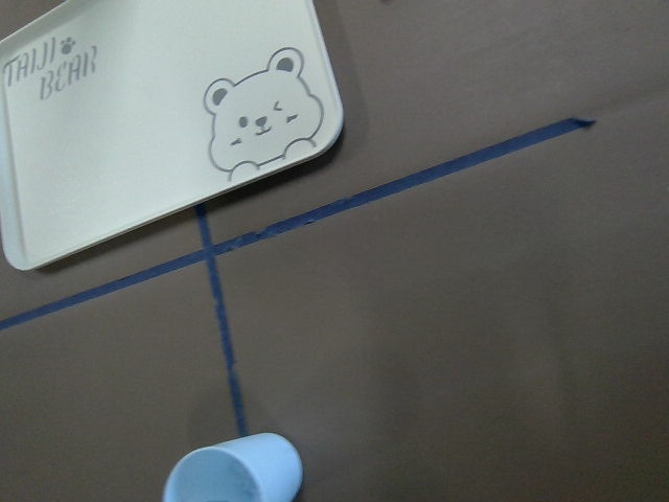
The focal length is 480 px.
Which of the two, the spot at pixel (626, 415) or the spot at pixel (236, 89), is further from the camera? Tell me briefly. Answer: That would be the spot at pixel (236, 89).
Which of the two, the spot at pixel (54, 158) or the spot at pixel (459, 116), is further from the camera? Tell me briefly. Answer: That would be the spot at pixel (54, 158).
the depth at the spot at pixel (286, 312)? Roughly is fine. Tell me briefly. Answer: Looks like 400 millimeters.
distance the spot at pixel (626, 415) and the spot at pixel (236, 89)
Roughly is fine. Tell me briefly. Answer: That's roughly 397 millimeters.
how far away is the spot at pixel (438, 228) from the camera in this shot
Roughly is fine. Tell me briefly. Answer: That's 367 millimeters.
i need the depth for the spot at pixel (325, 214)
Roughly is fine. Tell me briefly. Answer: About 398 millimeters.
